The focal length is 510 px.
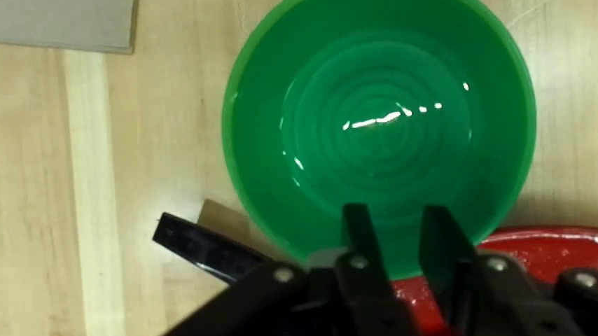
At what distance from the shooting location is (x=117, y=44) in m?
0.288

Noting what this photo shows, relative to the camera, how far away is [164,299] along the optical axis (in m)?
0.294

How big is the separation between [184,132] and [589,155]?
0.202 meters

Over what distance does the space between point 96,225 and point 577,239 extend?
0.828 ft

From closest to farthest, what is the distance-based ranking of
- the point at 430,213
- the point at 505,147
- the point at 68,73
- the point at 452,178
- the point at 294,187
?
the point at 430,213
the point at 505,147
the point at 452,178
the point at 294,187
the point at 68,73

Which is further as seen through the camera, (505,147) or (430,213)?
(505,147)

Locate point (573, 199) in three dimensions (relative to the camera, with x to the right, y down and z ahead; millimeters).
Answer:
(125, 14, 232)

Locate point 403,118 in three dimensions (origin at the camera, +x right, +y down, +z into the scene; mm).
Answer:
(49, -23, 238)

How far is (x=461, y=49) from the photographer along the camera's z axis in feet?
0.679

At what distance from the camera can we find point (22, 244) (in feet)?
1.048

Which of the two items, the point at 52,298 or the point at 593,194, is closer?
the point at 593,194

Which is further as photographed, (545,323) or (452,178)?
(452,178)

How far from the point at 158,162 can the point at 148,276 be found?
0.218 ft

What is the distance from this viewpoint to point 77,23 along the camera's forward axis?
11.60 inches

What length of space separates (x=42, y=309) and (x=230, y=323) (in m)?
0.269

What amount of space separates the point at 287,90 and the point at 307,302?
0.484 feet

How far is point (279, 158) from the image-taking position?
248mm

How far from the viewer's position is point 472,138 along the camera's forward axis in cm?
21.9

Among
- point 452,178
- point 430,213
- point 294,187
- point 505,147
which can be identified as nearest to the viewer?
point 430,213

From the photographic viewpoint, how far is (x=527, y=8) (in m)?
0.234

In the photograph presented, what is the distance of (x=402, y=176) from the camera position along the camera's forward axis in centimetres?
23.9

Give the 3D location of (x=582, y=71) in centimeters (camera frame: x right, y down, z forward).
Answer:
(12.6, -4.3, 22.9)

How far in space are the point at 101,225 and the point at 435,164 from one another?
0.194 m
